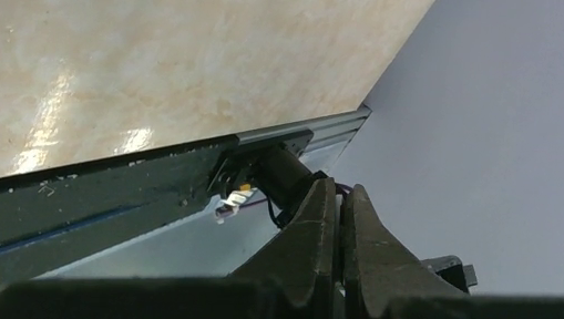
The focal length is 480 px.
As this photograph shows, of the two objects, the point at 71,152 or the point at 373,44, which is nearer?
the point at 71,152

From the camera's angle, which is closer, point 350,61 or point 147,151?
point 147,151

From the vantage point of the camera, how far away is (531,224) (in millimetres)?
747

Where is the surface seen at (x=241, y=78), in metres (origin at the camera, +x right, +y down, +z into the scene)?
(-0.038, -0.078, 0.460)

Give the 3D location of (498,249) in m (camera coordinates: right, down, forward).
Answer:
(0.367, 0.154, 0.783)

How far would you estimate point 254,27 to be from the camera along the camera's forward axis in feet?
1.356

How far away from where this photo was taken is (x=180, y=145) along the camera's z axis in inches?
18.78

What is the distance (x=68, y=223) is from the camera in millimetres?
421

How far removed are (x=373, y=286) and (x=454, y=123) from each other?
30.57 inches

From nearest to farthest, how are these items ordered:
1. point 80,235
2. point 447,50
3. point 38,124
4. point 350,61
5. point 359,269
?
point 359,269, point 38,124, point 80,235, point 350,61, point 447,50

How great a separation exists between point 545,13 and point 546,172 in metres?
0.249

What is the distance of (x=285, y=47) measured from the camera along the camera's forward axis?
0.478 metres

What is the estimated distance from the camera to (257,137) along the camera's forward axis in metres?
0.576

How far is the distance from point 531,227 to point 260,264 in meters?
0.786

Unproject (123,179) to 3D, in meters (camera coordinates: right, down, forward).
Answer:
(-0.135, 0.017, 0.434)

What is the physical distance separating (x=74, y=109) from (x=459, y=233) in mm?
679

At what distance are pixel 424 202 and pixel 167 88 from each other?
58.7cm

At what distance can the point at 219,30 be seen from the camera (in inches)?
15.09

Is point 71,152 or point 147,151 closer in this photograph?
point 71,152

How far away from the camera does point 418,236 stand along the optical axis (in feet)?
2.830

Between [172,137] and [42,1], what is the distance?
20.1 cm

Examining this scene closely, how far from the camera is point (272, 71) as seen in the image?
0.494 m

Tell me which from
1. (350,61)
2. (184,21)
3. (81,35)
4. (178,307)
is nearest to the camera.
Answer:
(178,307)
